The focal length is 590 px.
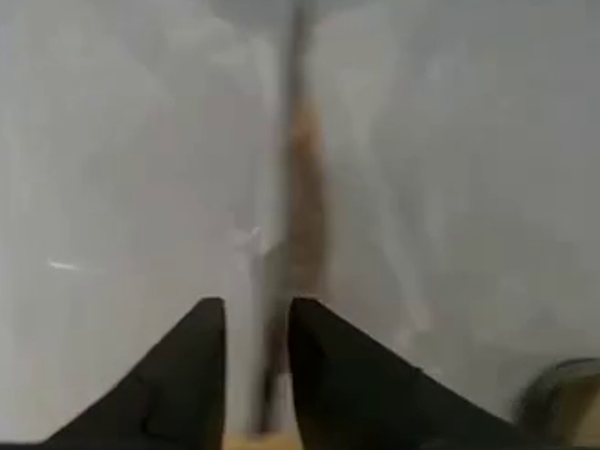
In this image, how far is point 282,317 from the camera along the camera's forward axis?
20.6cm

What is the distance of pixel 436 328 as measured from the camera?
0.676ft

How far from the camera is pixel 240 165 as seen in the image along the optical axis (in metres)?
0.21

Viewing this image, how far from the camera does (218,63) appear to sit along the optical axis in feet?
0.72

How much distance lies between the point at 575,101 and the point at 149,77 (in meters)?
0.15

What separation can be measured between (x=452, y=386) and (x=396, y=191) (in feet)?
0.22

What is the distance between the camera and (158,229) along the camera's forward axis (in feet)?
0.69

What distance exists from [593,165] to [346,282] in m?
0.09

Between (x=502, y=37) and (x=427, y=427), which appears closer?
(x=427, y=427)

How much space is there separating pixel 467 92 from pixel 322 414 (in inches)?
6.45

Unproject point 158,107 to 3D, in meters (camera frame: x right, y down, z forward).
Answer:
(-0.054, -0.044, 0.218)

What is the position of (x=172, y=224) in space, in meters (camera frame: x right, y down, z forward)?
(-0.046, 0.000, 0.210)

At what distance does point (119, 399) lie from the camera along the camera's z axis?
0.06m

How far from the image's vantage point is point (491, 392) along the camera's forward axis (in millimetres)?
203

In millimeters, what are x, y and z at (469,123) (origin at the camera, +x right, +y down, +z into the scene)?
(58, -35, 218)

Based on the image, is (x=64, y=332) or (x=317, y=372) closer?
(x=317, y=372)

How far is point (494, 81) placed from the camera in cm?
22.1

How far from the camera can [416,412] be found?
67 mm

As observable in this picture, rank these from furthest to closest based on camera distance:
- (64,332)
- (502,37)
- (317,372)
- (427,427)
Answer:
(502,37) > (64,332) > (317,372) > (427,427)

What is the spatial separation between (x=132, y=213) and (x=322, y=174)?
7.0cm

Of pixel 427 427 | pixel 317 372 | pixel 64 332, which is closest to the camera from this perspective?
pixel 427 427

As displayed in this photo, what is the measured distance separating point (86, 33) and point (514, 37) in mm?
159

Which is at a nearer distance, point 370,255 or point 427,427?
point 427,427
